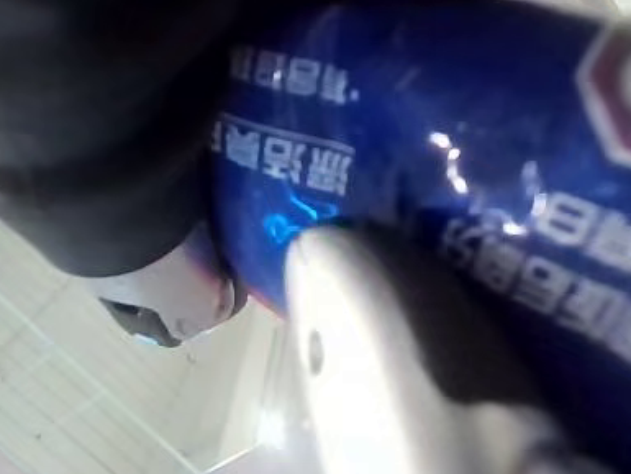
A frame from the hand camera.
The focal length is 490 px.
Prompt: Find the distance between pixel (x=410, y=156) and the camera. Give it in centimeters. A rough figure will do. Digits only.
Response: 6

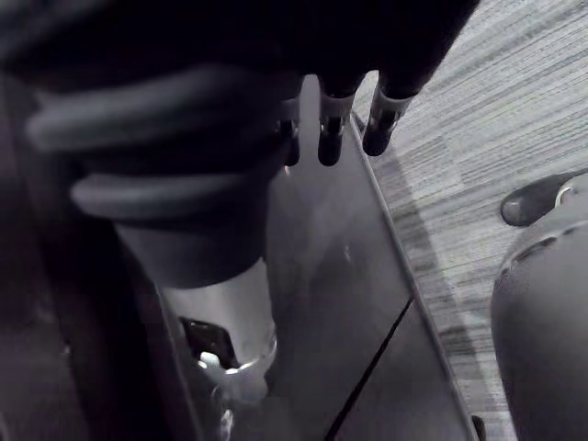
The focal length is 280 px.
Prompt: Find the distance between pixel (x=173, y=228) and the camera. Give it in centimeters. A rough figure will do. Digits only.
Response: 6

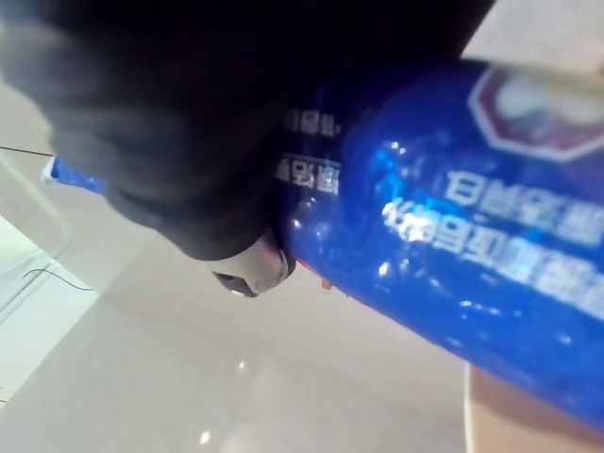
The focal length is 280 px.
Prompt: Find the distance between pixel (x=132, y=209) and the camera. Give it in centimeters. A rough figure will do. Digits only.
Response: 7

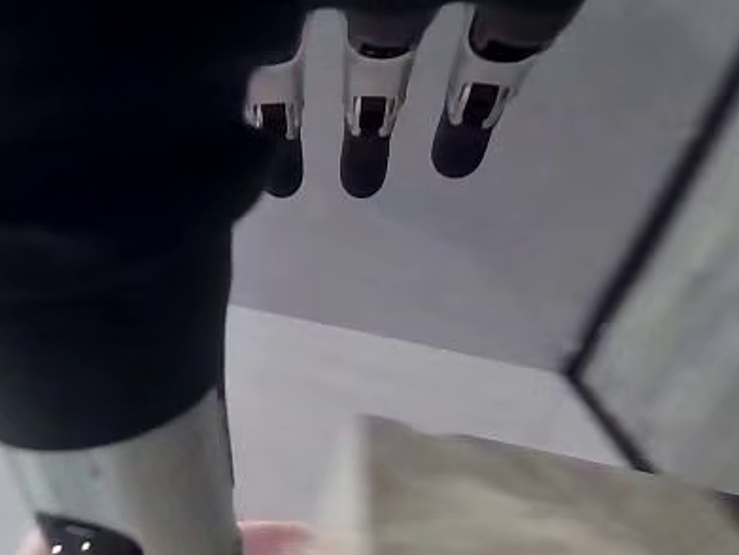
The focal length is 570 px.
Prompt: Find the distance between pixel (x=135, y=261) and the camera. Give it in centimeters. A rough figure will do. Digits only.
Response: 6

